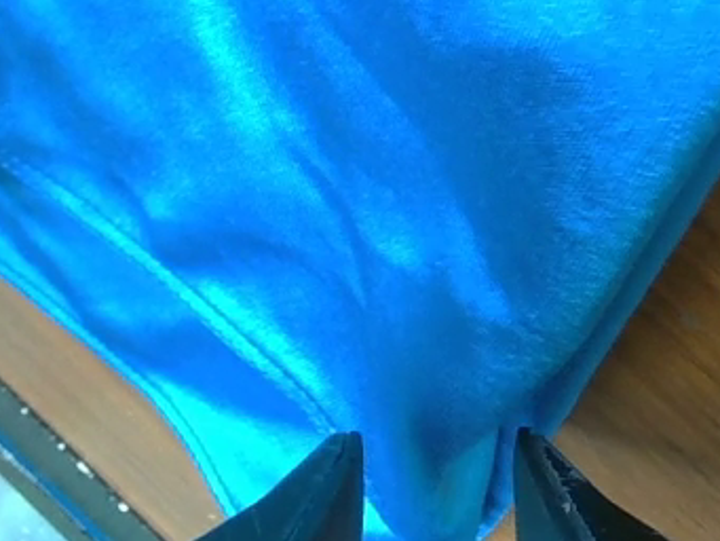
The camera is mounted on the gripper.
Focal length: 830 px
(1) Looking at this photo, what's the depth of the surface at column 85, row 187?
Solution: 0.212 meters.
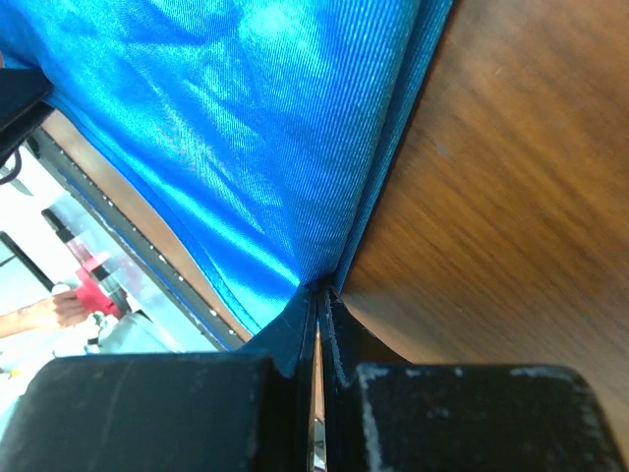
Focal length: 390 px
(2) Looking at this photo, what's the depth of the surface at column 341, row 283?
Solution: 0.136 meters.
